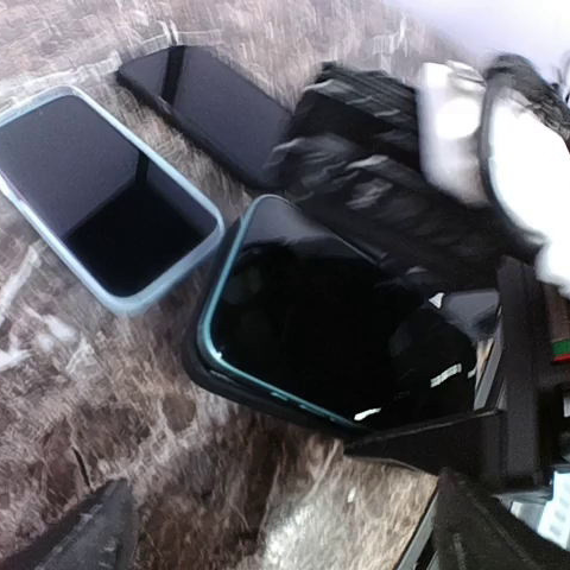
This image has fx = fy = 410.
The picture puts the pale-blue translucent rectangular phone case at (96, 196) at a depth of 18.6cm.
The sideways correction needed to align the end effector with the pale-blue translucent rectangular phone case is 9.2cm to the left.
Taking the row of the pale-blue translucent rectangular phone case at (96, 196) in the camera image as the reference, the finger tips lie below it.
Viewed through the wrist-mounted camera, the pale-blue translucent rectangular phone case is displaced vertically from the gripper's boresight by 5.2cm up.
